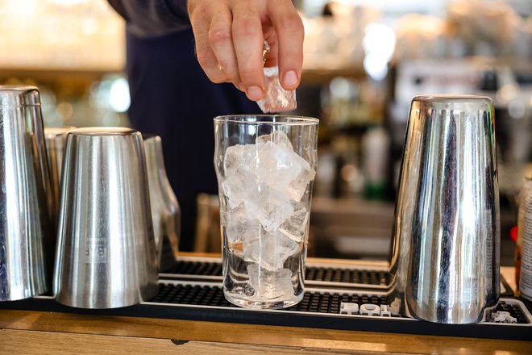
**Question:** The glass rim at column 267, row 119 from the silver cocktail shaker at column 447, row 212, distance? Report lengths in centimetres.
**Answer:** 16.7

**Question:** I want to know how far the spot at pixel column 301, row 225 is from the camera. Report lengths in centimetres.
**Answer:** 77.4

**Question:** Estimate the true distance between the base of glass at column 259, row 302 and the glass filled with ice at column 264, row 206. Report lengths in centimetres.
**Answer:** 8.2

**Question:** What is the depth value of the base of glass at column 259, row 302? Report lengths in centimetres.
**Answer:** 78.2

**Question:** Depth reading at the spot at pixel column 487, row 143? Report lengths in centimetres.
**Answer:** 75.6

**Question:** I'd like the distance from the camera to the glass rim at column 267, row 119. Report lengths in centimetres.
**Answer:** 80.3

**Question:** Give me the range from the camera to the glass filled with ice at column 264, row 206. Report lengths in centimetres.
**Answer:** 75.8

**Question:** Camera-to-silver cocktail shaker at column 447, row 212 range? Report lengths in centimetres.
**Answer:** 75.0

